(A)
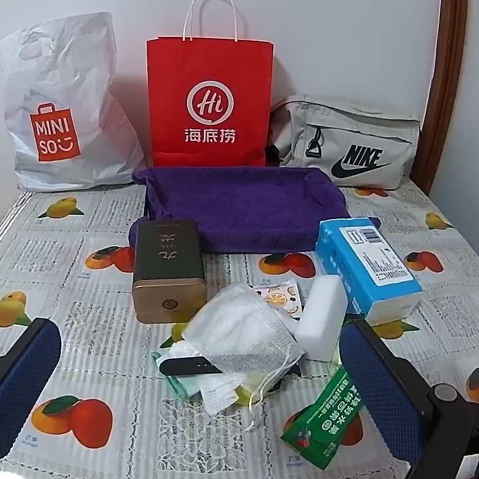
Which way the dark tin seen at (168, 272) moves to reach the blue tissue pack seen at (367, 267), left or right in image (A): right.
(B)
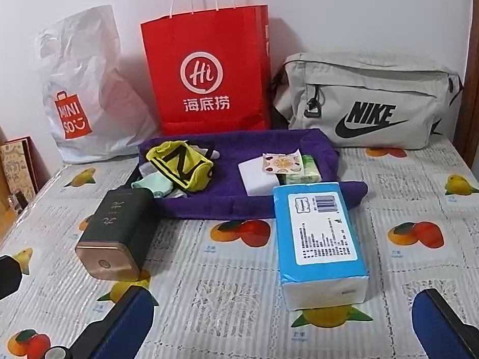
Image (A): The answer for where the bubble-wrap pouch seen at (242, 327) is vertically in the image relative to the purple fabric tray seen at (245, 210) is down.
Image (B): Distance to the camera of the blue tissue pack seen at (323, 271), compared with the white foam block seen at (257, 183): closer.
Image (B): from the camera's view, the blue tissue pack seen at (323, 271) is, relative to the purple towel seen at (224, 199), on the right.
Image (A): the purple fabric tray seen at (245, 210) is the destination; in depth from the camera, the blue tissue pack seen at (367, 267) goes farther
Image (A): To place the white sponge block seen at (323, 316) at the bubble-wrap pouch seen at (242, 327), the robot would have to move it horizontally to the left in the image.
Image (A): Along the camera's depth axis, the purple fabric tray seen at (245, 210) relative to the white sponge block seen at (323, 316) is farther.
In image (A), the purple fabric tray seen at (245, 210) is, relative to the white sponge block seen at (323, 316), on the left.
